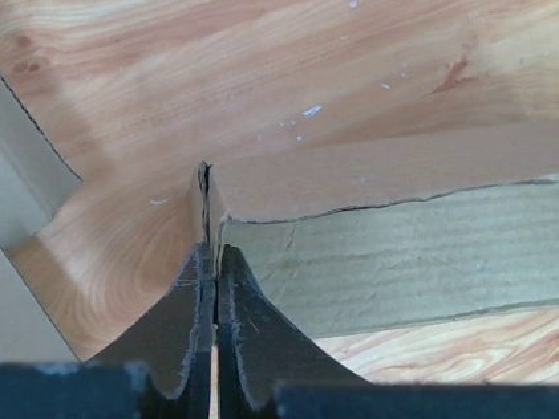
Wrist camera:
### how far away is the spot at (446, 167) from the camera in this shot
It's roughly 171 millimetres from the lens.

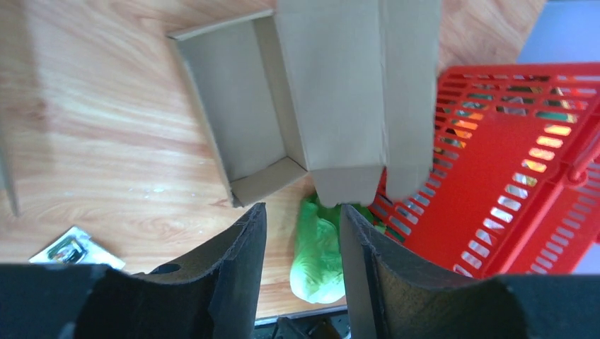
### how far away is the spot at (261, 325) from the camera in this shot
It's roughly 509 millimetres from the lens.

